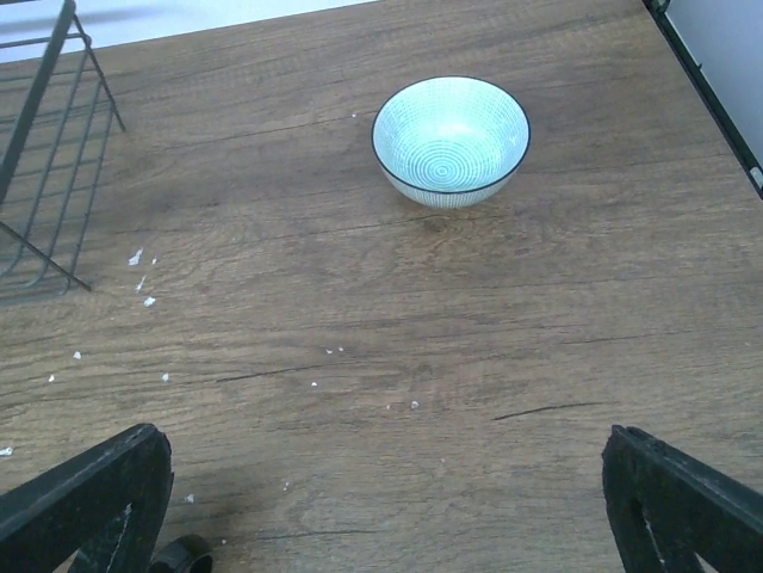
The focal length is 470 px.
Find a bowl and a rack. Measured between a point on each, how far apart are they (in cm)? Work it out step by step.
Bowl: pixel (451, 140), depth ~ 37.8 cm
Rack: pixel (49, 179), depth ~ 43.0 cm
Gap across the image ~ 36.7 cm
Depth gap = 43.0 - 37.8 = 5.2 cm
Straight-line distance = sqrt(gap across the image**2 + depth gap**2) = sqrt(36.7**2 + 5.2**2) = 37.1 cm
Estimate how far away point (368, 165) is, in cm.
40.1
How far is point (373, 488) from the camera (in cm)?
28.7
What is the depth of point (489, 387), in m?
0.308
